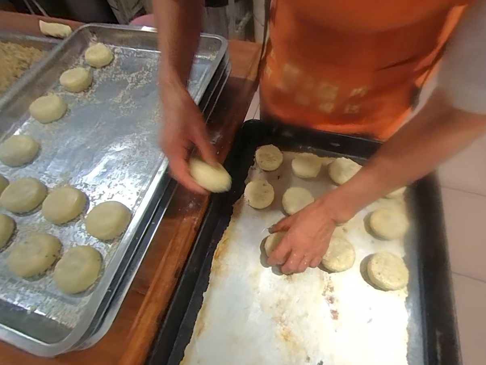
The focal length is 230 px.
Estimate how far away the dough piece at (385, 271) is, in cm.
40.2
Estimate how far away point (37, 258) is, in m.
0.331
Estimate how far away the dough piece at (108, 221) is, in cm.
35.8
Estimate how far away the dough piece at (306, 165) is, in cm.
51.2
